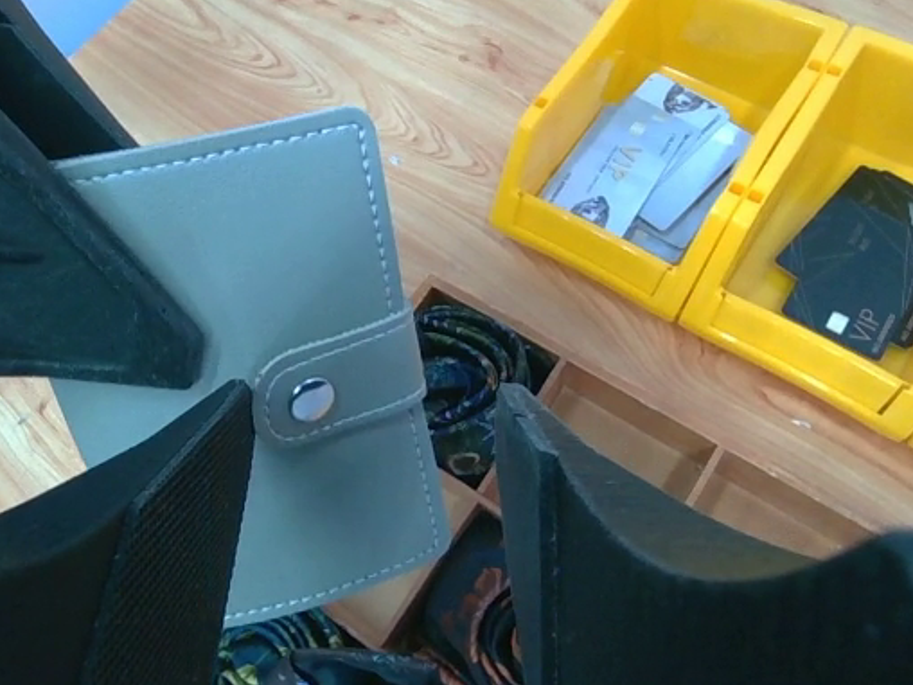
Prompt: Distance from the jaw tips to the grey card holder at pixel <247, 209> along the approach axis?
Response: 0.023 meters

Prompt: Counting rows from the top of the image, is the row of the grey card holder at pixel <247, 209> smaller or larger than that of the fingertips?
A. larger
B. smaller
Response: B. smaller

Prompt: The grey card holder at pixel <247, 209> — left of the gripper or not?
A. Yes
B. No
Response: A. Yes

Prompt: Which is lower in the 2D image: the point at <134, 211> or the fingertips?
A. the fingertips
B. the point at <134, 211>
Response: A. the fingertips

